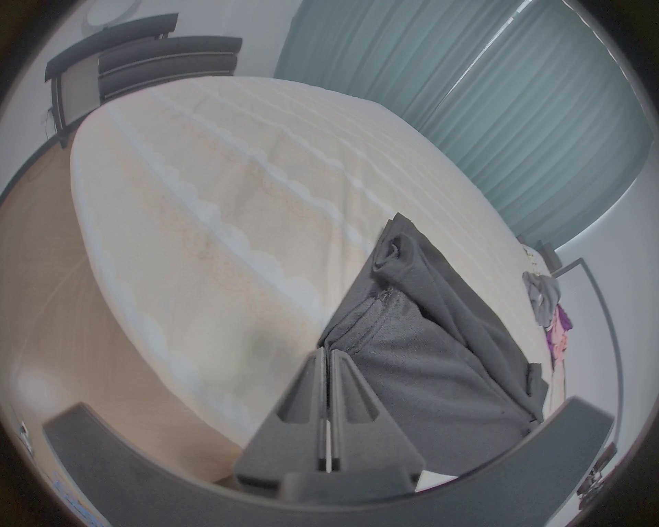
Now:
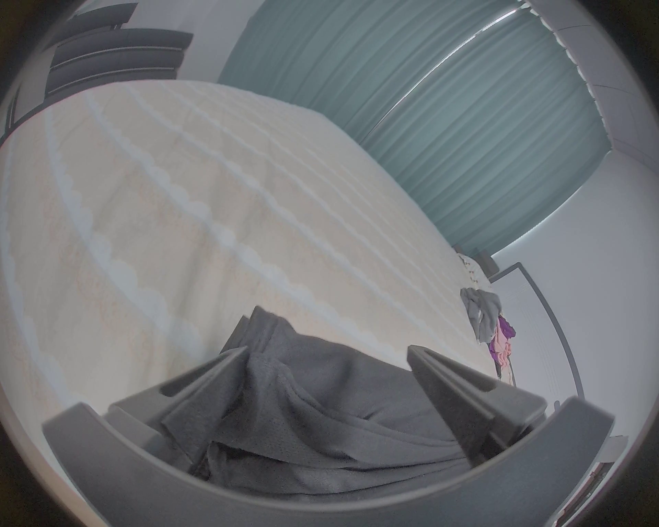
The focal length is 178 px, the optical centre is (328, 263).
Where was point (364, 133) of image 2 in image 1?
[423, 120]
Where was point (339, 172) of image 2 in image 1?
[412, 153]
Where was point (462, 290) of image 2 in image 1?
[524, 274]
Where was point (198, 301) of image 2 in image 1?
[353, 211]
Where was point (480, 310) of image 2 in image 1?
[540, 293]
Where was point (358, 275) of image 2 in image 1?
[441, 226]
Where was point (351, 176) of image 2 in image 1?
[421, 158]
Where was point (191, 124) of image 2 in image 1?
[300, 110]
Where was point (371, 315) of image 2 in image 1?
[453, 254]
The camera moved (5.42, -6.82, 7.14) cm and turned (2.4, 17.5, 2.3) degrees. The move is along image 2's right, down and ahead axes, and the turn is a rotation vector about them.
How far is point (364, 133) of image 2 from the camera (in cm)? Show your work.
In image 1: (423, 120)
Lens distortion: too large to triangulate
Depth: about 125.1 cm
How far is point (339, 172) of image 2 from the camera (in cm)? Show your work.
In image 1: (412, 153)
Lens distortion: too large to triangulate
Depth: about 40.2 cm
